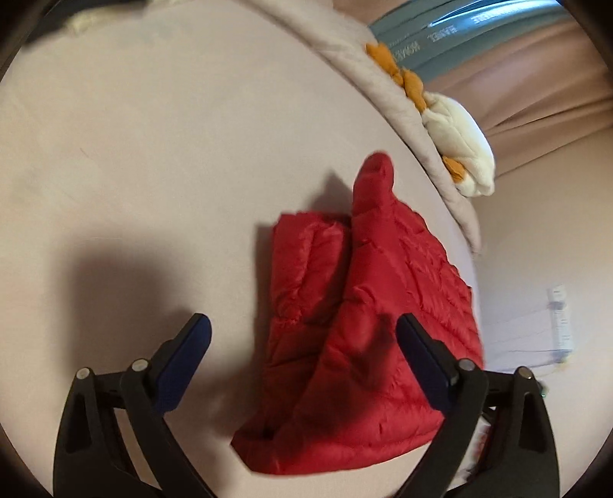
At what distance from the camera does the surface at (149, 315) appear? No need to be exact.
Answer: 10 cm
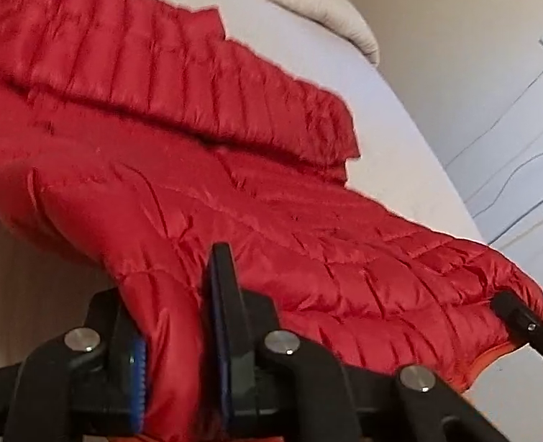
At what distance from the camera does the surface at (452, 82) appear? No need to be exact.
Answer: 122 cm
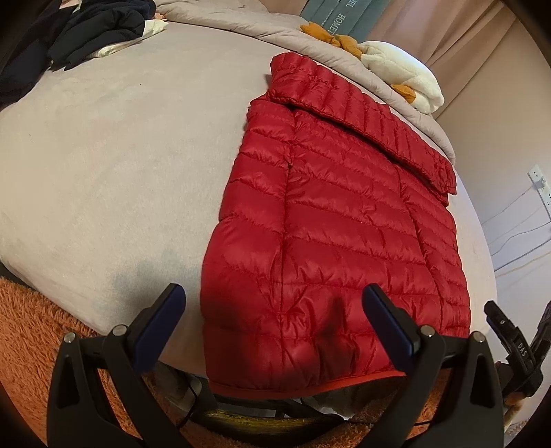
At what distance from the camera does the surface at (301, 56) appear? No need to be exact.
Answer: 27 cm
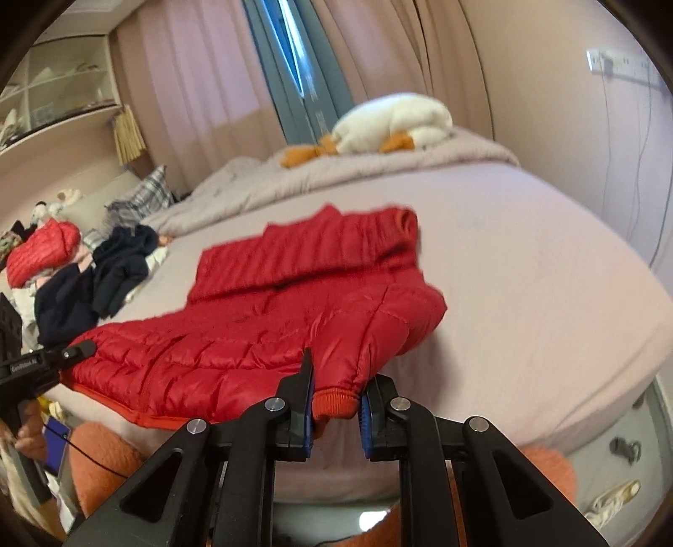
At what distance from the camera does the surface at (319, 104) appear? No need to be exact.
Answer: 120 cm
